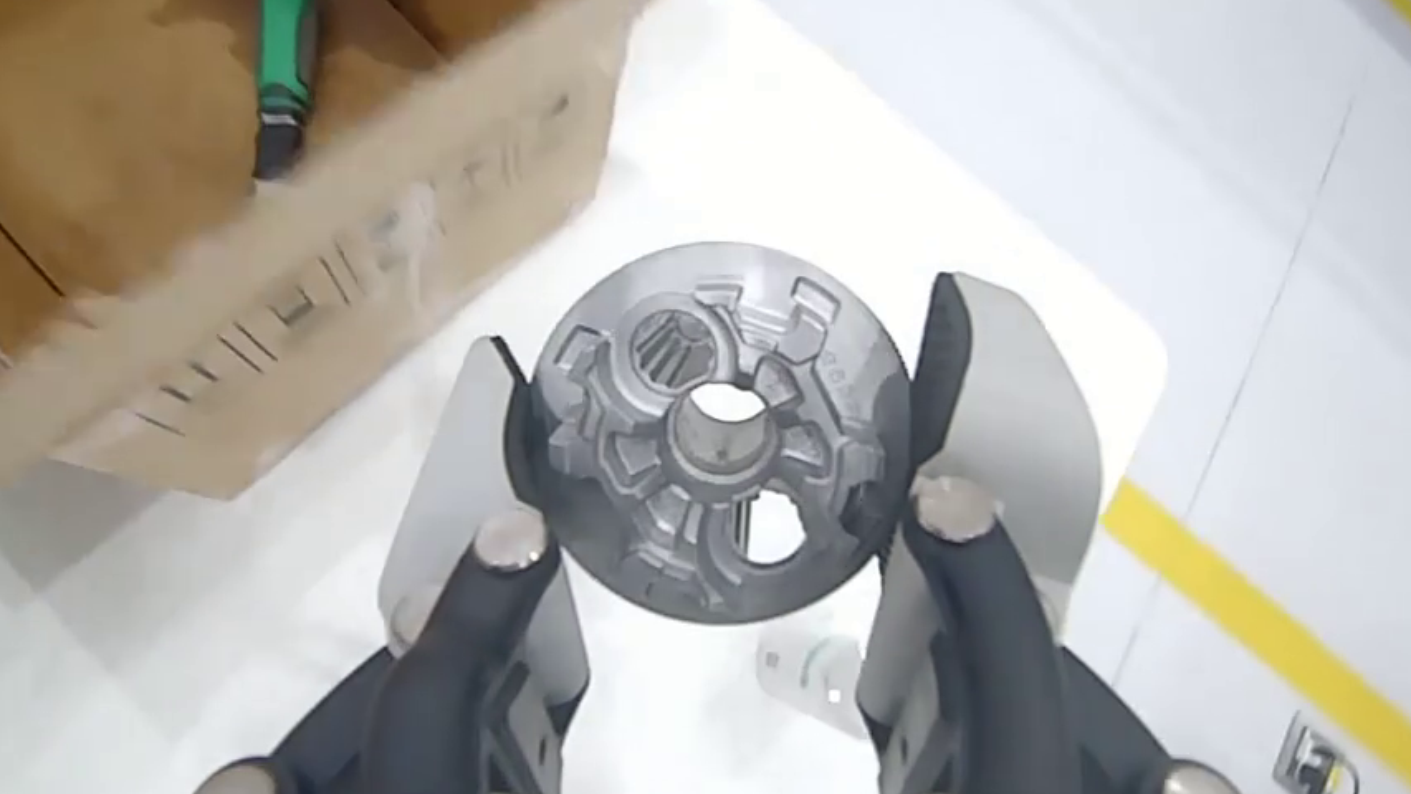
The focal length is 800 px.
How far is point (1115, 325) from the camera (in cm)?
51.4
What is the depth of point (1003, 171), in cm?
137.1
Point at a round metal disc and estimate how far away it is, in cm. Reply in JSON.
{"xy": [652, 475], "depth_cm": 10.9}
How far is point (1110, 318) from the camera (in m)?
0.514
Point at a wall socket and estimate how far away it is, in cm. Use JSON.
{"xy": [1305, 760], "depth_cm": 119.9}
